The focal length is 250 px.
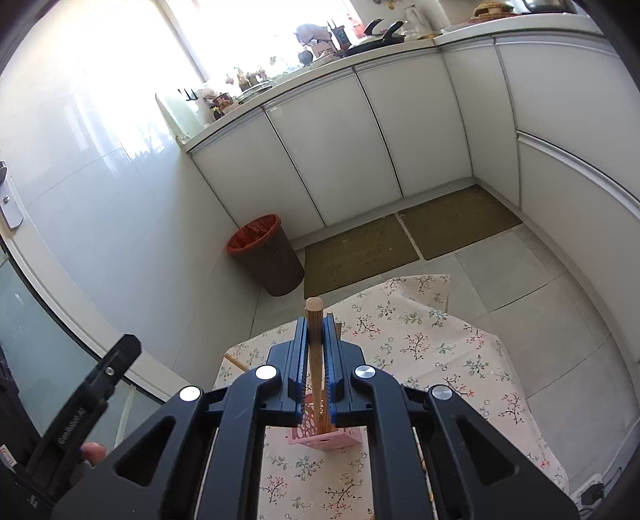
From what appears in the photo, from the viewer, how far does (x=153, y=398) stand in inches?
15.03

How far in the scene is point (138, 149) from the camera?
25.32 inches

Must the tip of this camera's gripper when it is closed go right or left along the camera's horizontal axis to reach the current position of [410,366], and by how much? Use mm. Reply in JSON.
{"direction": "right", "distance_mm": 160}

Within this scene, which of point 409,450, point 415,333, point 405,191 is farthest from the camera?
point 405,191

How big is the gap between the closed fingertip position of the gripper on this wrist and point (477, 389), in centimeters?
33.0

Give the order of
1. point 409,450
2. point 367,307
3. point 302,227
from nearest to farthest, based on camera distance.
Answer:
1. point 409,450
2. point 367,307
3. point 302,227

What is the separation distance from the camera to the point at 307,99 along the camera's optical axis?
2.700 feet

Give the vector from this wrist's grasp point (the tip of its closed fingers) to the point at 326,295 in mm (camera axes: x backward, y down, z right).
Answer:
(-858, 87, 40)

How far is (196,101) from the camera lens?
1.09m

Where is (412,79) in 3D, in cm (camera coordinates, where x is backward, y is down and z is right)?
(-74.2, -75.8, 39.5)

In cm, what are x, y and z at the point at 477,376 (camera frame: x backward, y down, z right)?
(-29.7, 17.7, 25.5)

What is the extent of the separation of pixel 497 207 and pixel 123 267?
1.42 meters

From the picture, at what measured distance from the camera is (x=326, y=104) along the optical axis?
2.745 feet

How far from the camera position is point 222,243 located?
1.03m

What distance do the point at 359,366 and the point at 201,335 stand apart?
791 mm

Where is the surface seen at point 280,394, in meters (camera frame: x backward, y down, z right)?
(-0.071, 0.042, -0.011)

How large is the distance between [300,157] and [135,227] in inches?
27.85

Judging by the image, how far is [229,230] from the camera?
1.12m

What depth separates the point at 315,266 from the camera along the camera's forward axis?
3.801ft

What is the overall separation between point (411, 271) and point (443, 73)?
86.9 cm

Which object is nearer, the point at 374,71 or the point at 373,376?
the point at 373,376

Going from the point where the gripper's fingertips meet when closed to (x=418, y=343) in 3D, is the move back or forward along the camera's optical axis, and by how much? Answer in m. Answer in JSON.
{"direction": "forward", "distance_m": 0.273}

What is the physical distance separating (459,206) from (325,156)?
2.177 feet

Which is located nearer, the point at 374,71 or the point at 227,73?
the point at 374,71

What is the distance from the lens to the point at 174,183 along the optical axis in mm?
818

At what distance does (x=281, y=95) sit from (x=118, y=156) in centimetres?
65.1

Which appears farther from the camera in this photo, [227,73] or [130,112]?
[227,73]
